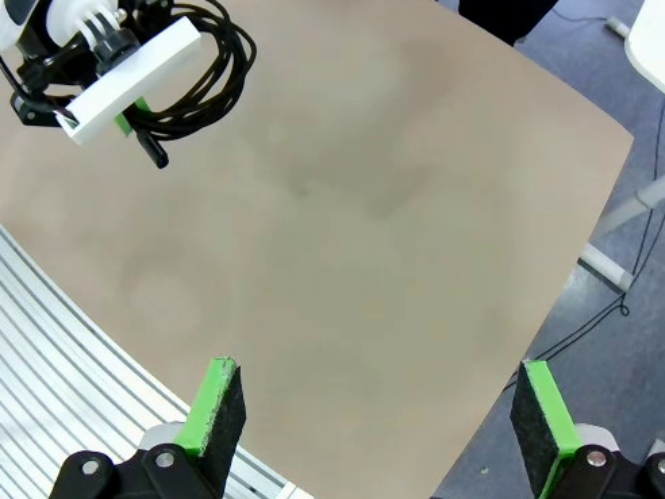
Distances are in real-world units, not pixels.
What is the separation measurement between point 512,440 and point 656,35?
1.166m

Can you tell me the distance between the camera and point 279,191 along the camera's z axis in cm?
55.2

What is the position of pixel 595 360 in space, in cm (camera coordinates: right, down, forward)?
(82.4, 35.4, 136.8)

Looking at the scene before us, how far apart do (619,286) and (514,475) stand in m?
0.691

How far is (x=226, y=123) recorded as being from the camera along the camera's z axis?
1.876 ft

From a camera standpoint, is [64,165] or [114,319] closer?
[114,319]

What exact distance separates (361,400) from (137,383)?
33.3cm

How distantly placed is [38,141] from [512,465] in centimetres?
143.5

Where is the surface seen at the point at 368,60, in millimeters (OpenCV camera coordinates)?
(43, -240, 591)

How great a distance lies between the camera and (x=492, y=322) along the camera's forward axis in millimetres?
517

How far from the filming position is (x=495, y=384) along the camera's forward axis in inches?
19.76

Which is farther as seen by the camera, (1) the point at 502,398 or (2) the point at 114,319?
(1) the point at 502,398

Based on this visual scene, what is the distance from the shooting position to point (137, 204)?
55.0 cm

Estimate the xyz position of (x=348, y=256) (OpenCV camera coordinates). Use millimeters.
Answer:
(17, 7, 535)

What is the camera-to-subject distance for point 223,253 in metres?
0.536

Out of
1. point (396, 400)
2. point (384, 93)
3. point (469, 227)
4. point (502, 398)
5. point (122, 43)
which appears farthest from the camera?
point (502, 398)

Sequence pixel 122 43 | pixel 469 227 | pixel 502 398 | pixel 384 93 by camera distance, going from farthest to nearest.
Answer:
pixel 502 398, pixel 384 93, pixel 469 227, pixel 122 43

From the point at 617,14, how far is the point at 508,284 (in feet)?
5.946

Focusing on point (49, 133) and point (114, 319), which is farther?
point (49, 133)

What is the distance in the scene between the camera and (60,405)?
633mm

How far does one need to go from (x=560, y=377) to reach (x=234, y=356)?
1.202 m

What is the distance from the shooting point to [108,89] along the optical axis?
7.83 inches

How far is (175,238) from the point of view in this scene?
1.773 feet
